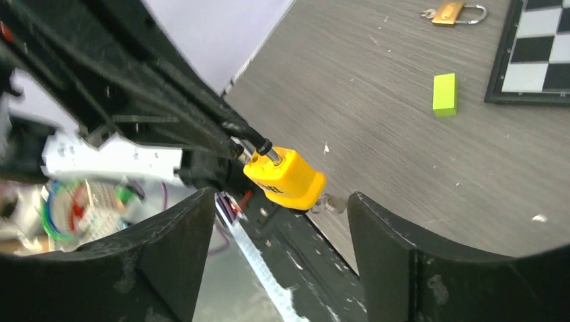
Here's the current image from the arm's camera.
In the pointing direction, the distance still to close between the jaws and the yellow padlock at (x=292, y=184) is 21 mm.
